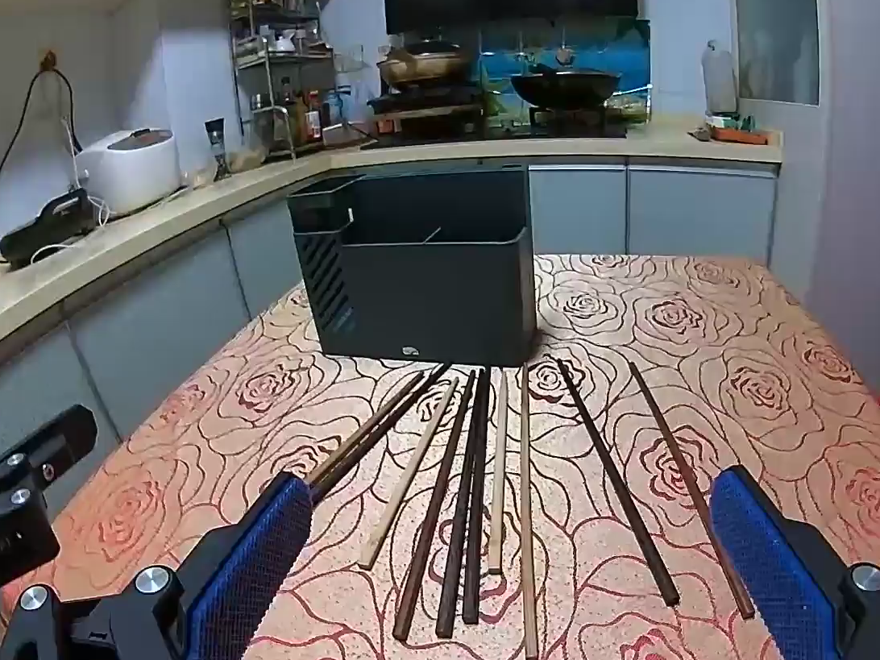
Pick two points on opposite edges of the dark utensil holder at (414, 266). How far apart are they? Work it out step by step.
Actual size ~ 16.5 cm
Edges: (408, 175), (417, 358)
Size in pixels = sqrt((417 - 408)**2 + (358 - 175)**2) = 183 px
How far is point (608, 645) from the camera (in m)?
0.201
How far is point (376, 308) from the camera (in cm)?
43.4
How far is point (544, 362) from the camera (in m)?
0.438
